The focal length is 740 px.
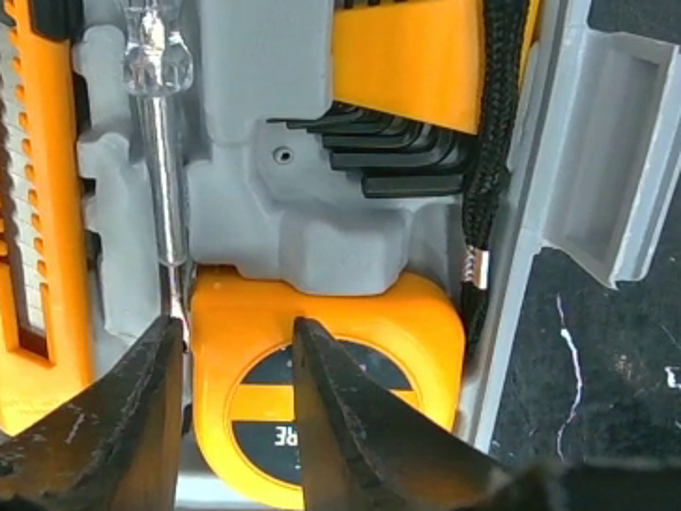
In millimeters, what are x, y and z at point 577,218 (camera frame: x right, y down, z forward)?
(45, -7, 147)

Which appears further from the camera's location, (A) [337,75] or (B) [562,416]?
(B) [562,416]

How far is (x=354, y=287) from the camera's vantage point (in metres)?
0.159

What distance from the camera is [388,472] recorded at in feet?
0.243

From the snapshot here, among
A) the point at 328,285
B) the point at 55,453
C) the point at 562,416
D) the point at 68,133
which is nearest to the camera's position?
the point at 55,453

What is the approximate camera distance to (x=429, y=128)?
15.4 cm

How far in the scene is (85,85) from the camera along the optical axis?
141mm

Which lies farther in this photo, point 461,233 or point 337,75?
point 461,233

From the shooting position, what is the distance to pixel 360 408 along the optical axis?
97mm

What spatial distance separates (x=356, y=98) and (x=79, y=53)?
5.5 cm

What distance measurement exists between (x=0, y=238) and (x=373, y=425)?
9.2 cm

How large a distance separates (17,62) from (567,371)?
15.0 centimetres

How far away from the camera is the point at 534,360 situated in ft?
0.634

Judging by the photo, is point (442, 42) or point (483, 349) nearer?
point (442, 42)

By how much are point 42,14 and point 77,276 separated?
0.172 feet

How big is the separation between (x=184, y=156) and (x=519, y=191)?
69 mm

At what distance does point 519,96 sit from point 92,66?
8.2 cm

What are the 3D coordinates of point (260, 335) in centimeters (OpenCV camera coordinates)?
(-1.7, 1.7, 15.2)

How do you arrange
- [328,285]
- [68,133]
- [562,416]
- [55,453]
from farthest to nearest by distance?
[562,416] → [328,285] → [68,133] → [55,453]

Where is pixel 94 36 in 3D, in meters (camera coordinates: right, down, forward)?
(-0.047, -0.042, 0.136)

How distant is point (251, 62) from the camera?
0.135m

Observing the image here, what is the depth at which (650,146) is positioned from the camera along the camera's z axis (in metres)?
0.128

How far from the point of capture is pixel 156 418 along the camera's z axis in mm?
99
